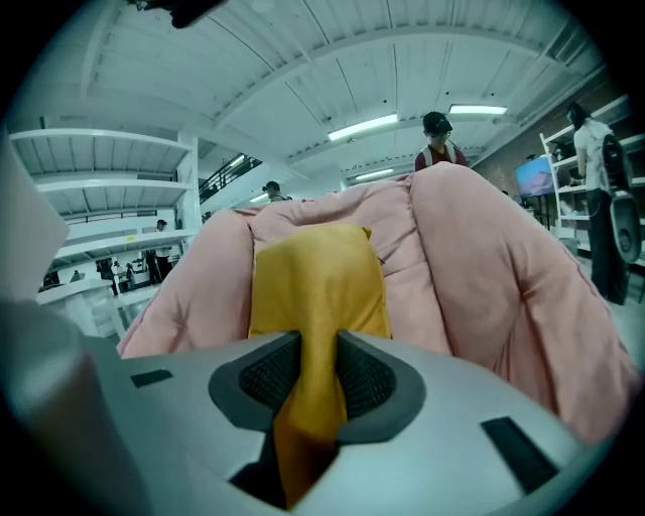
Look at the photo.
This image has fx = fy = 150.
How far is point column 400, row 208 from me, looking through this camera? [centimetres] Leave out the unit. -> 28.1
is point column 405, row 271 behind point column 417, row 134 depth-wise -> No.
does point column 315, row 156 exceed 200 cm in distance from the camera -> Yes.
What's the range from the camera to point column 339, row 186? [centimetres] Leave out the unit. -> 415.0
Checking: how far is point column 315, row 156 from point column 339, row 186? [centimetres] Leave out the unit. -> 111.5
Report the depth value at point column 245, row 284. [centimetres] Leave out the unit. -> 29.1
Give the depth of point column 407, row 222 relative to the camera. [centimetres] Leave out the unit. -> 27.4
